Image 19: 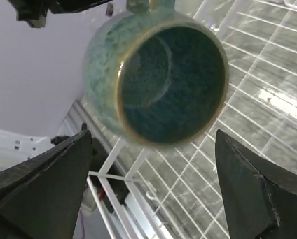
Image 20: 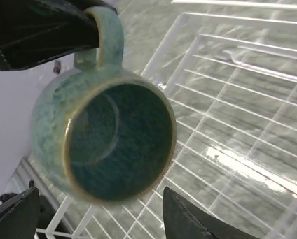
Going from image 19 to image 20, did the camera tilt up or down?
up
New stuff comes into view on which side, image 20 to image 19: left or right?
left
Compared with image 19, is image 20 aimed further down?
no
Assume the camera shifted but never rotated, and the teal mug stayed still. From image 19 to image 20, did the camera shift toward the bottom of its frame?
no
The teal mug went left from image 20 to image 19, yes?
no
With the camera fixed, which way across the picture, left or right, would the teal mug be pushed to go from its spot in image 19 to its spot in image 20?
left
